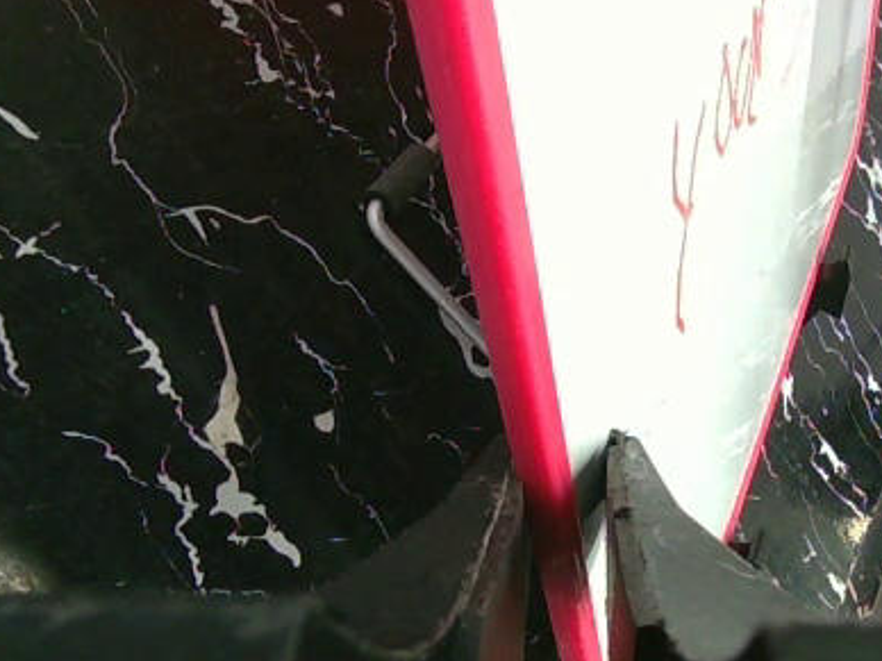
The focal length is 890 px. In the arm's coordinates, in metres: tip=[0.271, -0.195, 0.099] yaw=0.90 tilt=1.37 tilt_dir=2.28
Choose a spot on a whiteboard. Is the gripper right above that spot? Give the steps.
Whiteboard: pixel (639, 7)
Spot straight below the gripper: (303, 542)
Gap right in the image ≈ -0.029 m (as if seen from straight overhead; perspective puts the point's pixel right of the landing spot)
Gap up in the image ≈ 0.047 m
Image right, in the arm's axes = (cos(yaw), sin(yaw)) = (cos(0.90), sin(0.90)) = (0.622, 0.783)
Image up, in the arm's axes = (-sin(yaw), cos(yaw)) = (-0.783, 0.622)
Move = gap right * image right + gap up * image up = -0.029 * (0.622, 0.783) + 0.047 * (-0.783, 0.622) = (-0.055, 0.007) m
New position = tip + move = (0.271, -0.195) + (-0.055, 0.007) = (0.216, -0.188) m
Distance to move = sqrt((-0.055)^2 + 0.007^2) = 0.055 m
Lined up (within 0.02 m)? 0.055 >= 0.02, so no
